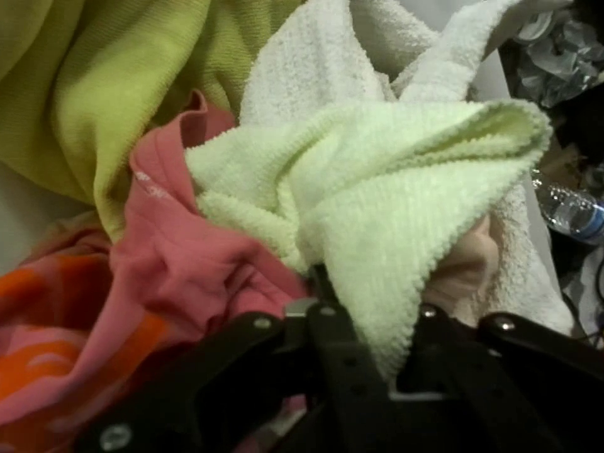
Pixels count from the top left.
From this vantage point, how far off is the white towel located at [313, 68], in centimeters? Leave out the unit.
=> 18.6
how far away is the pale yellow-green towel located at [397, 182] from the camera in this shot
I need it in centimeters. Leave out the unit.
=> 13.7
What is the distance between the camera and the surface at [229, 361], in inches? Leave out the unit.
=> 4.1
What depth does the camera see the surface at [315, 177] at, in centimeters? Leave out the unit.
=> 15.3
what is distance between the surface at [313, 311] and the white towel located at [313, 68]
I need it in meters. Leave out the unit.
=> 0.103
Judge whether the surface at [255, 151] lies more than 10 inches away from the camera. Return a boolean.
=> False
